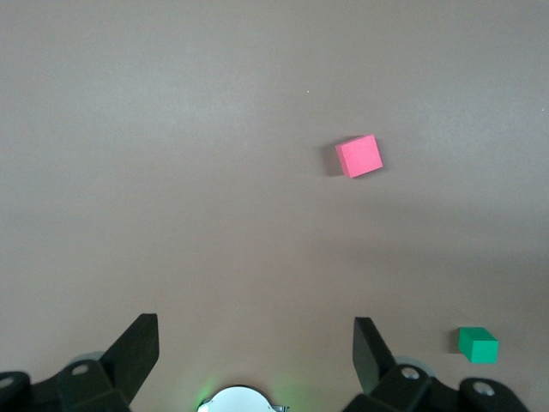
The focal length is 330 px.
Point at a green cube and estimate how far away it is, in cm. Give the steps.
Pixel: (477, 345)
Edge pixels: (478, 327), (478, 362)
Size in pixels = 362 − 327 = 35 px
Real size ≈ 6.8 cm
Depth = focal length × real size ÷ size in pixels = 330 × 6.8 ÷ 35 = 64.1 cm
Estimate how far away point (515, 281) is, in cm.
67.0
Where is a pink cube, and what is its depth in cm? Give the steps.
Pixel: (358, 154)
Edge pixels: (341, 162), (377, 150)
Size in pixels = √((377 − 341)² + (162 − 150)²) = 38 px
Real size ≈ 6.5 cm
Depth = focal length × real size ÷ size in pixels = 330 × 6.5 ÷ 38 = 56.4 cm
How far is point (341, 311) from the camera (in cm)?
69.3
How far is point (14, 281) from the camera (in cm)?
70.1
